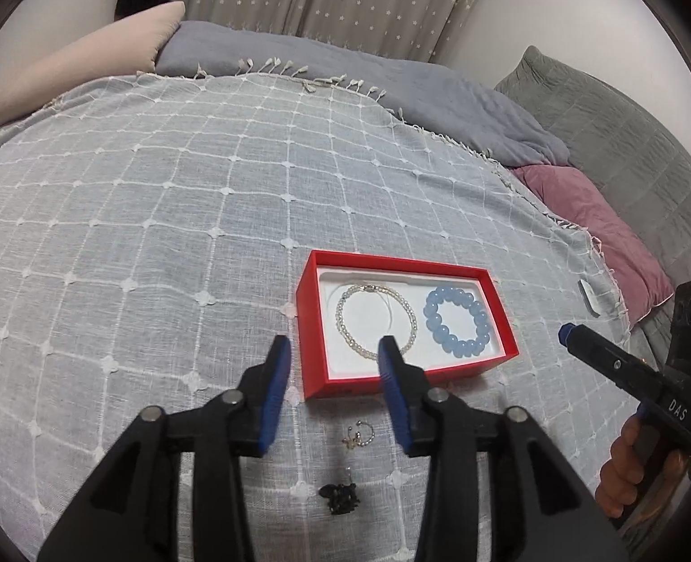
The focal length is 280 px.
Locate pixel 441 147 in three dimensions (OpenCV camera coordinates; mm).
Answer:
(225, -306, 562)

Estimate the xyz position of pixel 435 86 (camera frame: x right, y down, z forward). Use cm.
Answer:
(38.9, -81.0, 90.6)

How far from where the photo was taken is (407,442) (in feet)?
0.209

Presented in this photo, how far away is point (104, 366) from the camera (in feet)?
0.449

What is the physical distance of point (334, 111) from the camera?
0.520 meters

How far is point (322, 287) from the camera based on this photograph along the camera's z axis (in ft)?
0.652

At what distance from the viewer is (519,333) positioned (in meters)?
0.305

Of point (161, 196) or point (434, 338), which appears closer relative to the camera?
point (434, 338)

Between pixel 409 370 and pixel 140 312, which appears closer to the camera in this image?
pixel 409 370

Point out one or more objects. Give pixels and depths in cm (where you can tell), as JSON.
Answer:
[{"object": "beige pillow", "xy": [75, 68]}, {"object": "grey quilt", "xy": [614, 127]}, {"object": "red box", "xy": [313, 351], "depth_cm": 16.8}, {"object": "pink pillow", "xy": [592, 216]}, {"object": "pearl bracelet", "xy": [345, 324]}, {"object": "grey checked bedspread", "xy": [165, 216], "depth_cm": 22.8}]

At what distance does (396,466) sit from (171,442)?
17.1cm

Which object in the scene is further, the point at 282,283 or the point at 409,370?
the point at 282,283

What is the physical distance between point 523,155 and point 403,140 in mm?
571

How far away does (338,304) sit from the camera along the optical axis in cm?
19.8

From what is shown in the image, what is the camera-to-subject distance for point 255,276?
229 mm

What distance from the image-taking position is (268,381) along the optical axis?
0.091 meters

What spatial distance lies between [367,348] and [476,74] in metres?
2.231

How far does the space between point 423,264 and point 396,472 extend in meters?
0.169
